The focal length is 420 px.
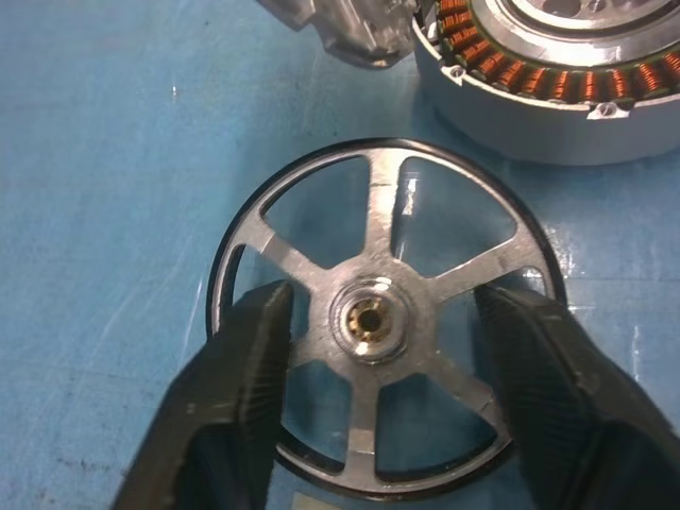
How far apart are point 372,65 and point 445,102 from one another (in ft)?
0.08

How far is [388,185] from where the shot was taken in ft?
0.35

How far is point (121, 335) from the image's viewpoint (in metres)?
0.15

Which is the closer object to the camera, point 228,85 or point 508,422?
point 508,422

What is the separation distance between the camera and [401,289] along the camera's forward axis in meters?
0.10

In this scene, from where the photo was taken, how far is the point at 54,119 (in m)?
0.19

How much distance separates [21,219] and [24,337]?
52 millimetres

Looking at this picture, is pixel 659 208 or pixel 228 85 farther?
pixel 228 85

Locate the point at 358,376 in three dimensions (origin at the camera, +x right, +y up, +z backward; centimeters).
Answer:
(0.4, -2.8, -10.1)

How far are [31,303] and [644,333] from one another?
0.21 meters

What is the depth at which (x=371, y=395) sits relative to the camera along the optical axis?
10.2 cm

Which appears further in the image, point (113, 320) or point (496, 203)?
point (113, 320)

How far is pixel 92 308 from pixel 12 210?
0.07 metres

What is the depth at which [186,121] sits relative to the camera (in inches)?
6.47

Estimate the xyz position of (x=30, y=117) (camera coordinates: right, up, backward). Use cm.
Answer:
(-14.5, 6.7, -19.3)

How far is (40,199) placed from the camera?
0.18 m

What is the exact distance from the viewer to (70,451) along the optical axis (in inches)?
5.51

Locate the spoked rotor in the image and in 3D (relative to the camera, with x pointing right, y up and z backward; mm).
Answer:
(373, 320), at (8, -14, -99)
